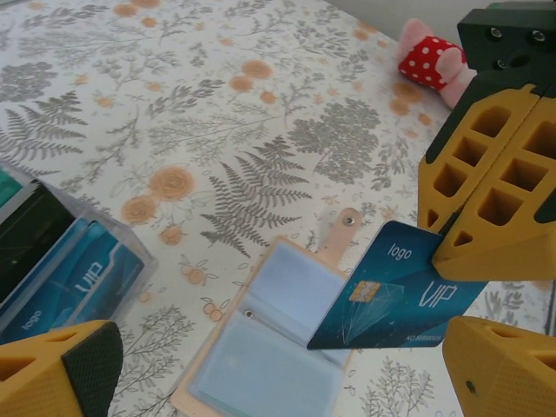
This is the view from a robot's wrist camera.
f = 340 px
(1) Can you tell if the surface at (x=138, y=383) is closer to the camera than the surface at (x=296, y=29)? Write 1 for yes and 0 for no.
Solution: 1
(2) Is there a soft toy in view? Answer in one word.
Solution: Yes
(3) Would you say the card holder at (x=261, y=347) sits under 5 inches away from the camera? Write 1 for yes and 0 for no.
Solution: 0
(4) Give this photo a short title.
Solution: Gripper handling a bank-style card
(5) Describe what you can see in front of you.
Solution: A blue VIP card is at one of my yellow and dark gripper fingers, above an open wallet-like holder with clear sleeves and a snap strap. A clear container with more cards is on the left, and a pink toy in red polka dots is at the upper right. Everything rests on a white cloth printed with grey ferns and orange flowers.
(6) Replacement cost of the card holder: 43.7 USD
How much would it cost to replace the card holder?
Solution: Replacing the card holder would cost 43.7 USD.
